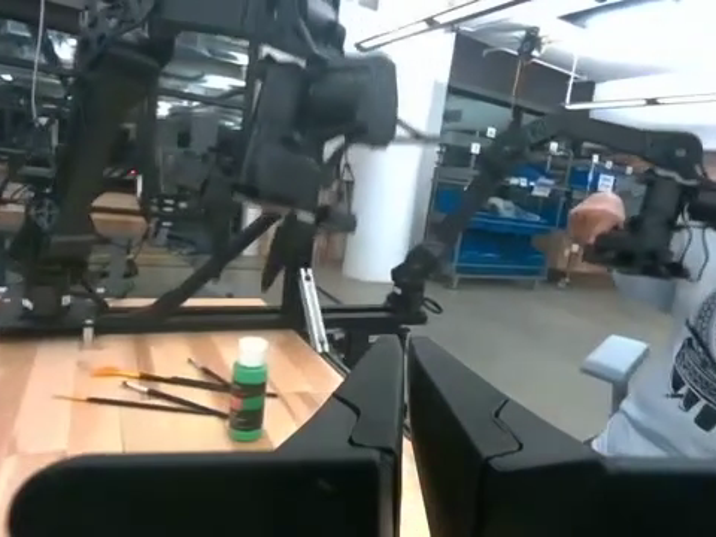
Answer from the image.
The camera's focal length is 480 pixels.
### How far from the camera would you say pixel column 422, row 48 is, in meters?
Its depth is about 3.814 meters.

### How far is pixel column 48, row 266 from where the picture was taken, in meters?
0.650 meters.

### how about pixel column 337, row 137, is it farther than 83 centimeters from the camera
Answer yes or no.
no

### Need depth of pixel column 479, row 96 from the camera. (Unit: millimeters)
Its depth is about 4642 millimeters.

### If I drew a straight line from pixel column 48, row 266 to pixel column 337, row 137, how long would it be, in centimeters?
Best guess: 46.6 centimeters.

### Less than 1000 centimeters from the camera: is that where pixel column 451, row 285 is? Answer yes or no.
yes

